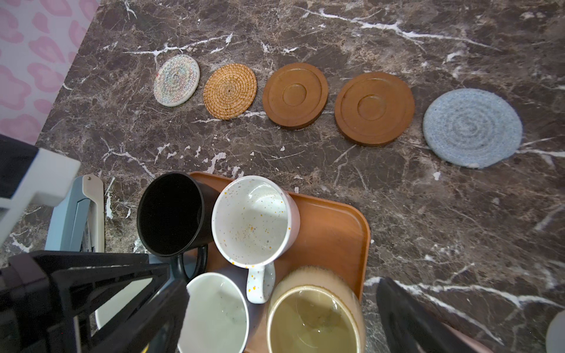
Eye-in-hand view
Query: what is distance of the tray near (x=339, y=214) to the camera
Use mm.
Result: 279mm
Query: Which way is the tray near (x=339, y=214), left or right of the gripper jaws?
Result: Right
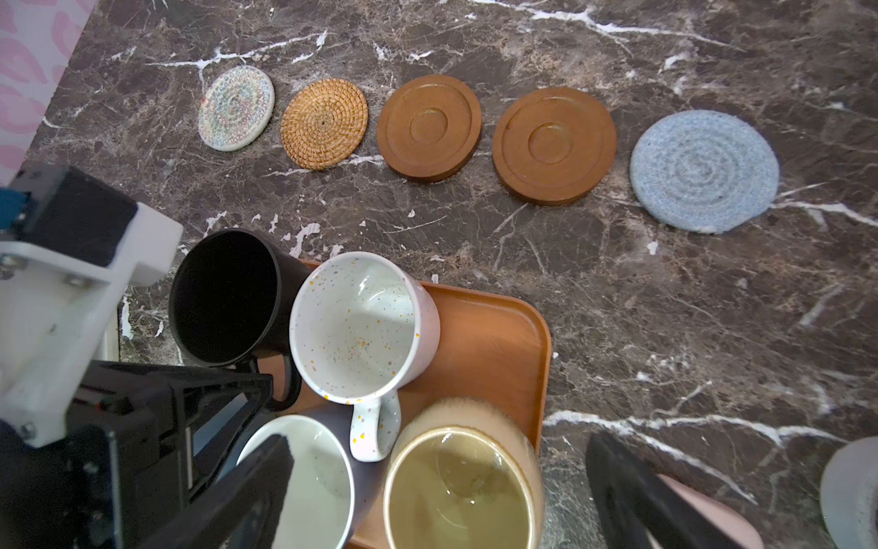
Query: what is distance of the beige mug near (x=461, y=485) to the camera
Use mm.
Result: 239mm
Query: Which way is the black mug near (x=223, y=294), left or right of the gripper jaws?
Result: Left
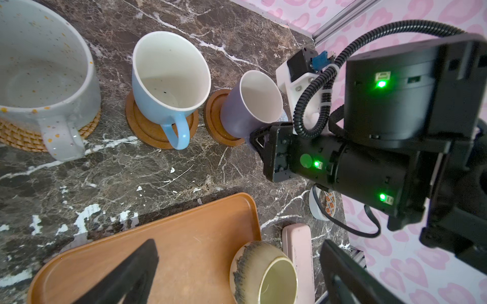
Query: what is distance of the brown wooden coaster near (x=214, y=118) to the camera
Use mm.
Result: 323mm
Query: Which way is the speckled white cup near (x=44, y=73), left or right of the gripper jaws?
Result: Left
